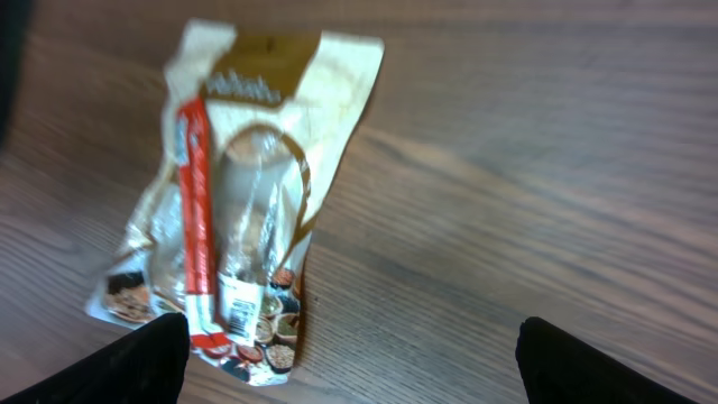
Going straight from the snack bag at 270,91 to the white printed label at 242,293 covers 124 mm.
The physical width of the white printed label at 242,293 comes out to 24 mm.
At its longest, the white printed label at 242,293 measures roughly 35 mm.
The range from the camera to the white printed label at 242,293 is 219 mm.
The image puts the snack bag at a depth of 223 mm.
